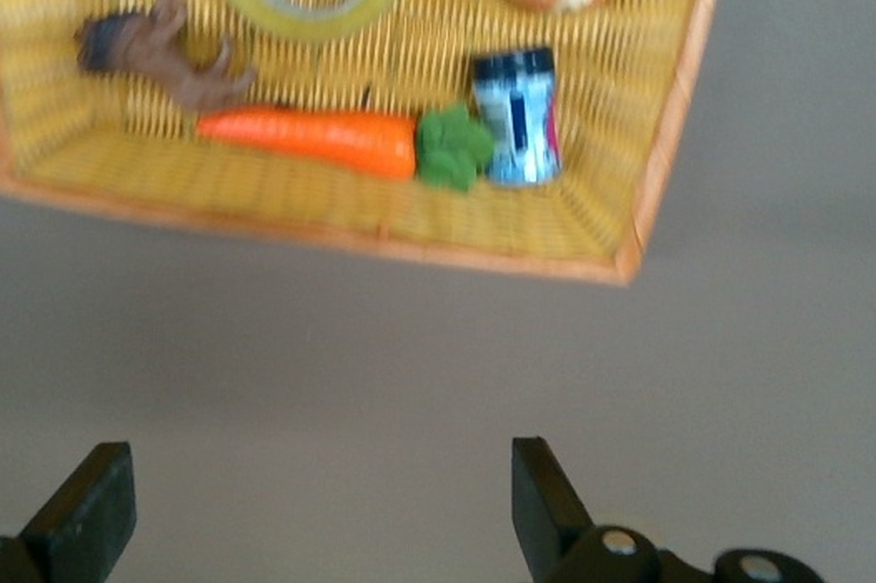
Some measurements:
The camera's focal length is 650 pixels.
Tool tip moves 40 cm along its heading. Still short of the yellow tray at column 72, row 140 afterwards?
No

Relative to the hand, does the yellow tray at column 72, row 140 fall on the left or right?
Left for the yellow tray at column 72, row 140.

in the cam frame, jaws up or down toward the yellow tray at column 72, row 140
Needs to go up.

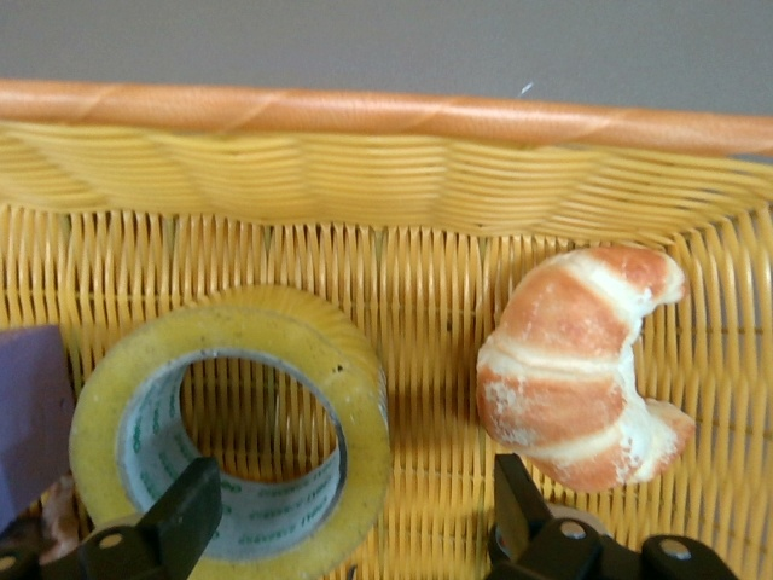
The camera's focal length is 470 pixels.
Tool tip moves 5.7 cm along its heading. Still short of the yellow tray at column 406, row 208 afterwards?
No

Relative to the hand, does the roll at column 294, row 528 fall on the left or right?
Left for the roll at column 294, row 528.

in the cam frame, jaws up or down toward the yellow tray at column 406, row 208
Needs to go up.

